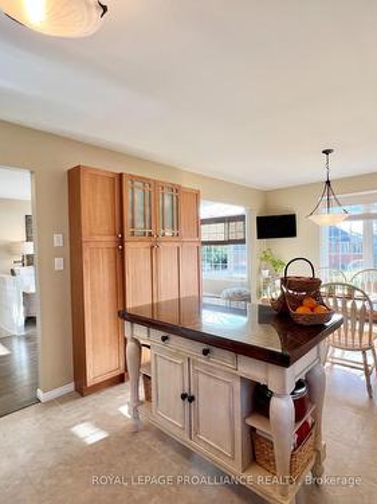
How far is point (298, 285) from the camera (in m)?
1.611
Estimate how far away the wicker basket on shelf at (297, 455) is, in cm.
139.4
